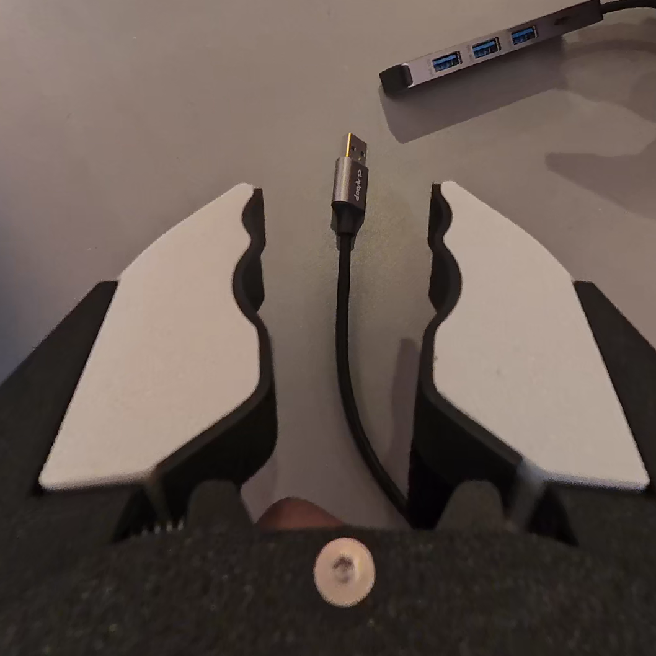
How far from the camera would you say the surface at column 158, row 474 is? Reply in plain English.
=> Along the camera's viewing axis, the surface at column 158, row 474 is 6.8 centimetres out.
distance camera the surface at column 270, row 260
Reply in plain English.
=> The surface at column 270, row 260 has a depth from the camera of 20.5 centimetres.
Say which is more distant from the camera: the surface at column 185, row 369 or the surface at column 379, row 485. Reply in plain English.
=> Of the pair the surface at column 185, row 369 and the surface at column 379, row 485, the one farther out is the surface at column 379, row 485.
